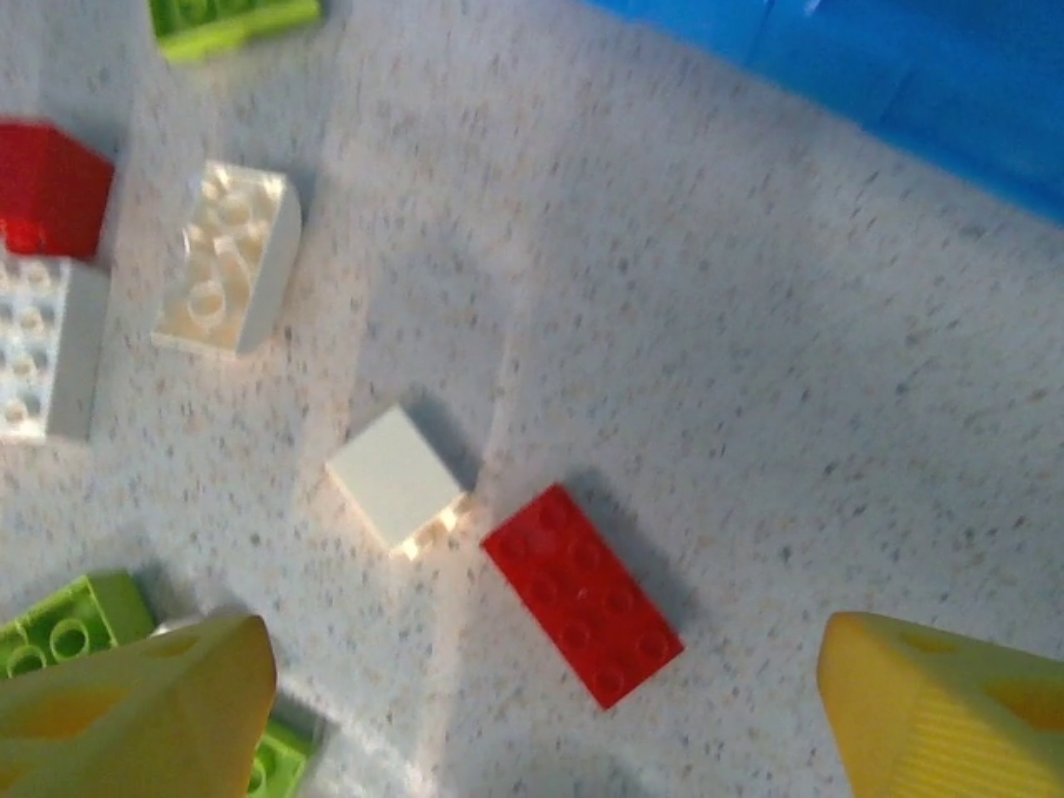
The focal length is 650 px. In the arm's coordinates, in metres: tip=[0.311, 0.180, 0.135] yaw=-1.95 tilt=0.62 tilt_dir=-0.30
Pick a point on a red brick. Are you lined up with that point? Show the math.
Red brick: pixel (582, 594)
Going straight down, the gripper lands at: (565, 573)
Error right in the image: about 0.005 m
Error up in the image: about -0.007 m
Image right, in the arm's axes = (cos(yaw), sin(yaw)) = (cos(-1.95), sin(-1.95)) = (-0.370, -0.929)
Image up, in the arm's axes = (-sin(yaw), cos(yaw)) = (0.929, -0.370)
Move = error right * image right + error up * image up = 0.005 * (-0.370, -0.929) + (-0.007) * (0.929, -0.370) = (-0.008, -0.002) m
Target = tip + move = (0.311, 0.180) + (-0.008, -0.002) = (0.303, 0.178) m
Distance to move = sqrt((-0.008)^2 + (-0.002)^2) = 0.008 m
Lined up (within 0.02 m)? 0.008 < 0.02, so yes
